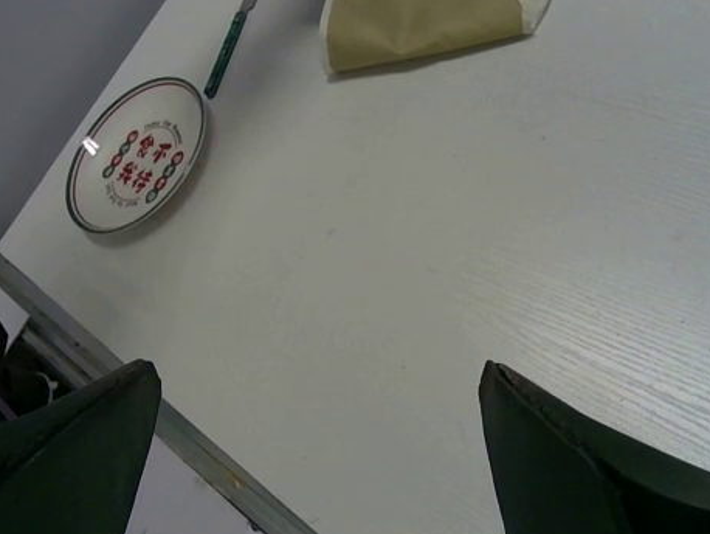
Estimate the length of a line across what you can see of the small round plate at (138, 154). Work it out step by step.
True size ≈ 20.3 cm
Edges: (84, 227), (190, 85)
Apparent size = √((190 − 84)² + (227 − 85)²) = 177 px
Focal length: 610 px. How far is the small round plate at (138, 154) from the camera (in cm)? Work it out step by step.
Distance from the camera = focal length × true size ÷ apparent size = 610 × 20.3 ÷ 177 = 70.0 cm
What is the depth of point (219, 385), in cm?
52.3
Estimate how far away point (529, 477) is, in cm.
11.1
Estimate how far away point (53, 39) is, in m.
0.768
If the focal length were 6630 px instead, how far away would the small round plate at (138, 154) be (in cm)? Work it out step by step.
Distance from the camera = focal length × true size ÷ apparent size = 6630 × 20.3 ÷ 177 = 760.4 cm
